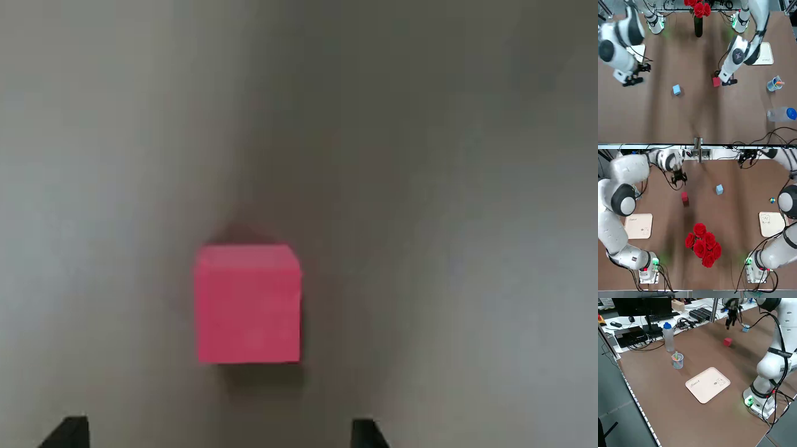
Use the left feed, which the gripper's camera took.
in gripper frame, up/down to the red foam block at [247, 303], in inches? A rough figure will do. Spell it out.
up: one inch
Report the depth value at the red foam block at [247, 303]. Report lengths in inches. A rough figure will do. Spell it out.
ten inches
